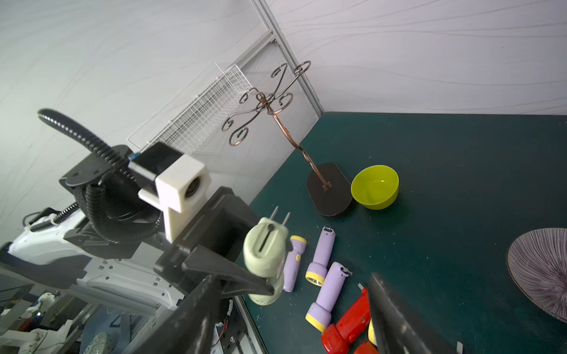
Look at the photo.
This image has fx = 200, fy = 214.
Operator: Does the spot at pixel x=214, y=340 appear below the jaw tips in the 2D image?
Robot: Yes.
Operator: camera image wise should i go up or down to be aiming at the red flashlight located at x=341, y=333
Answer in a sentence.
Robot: To face the red flashlight located at x=341, y=333 head-on, the arm should shift in its camera frame down.
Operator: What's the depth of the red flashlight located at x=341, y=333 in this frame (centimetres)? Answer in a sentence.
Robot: The red flashlight located at x=341, y=333 is at a depth of 35.0 cm.
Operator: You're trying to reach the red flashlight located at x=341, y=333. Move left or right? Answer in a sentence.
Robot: Aligning the TCP with the red flashlight located at x=341, y=333 requires a shift to the right.
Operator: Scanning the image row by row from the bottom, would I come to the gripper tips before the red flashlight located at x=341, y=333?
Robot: No.
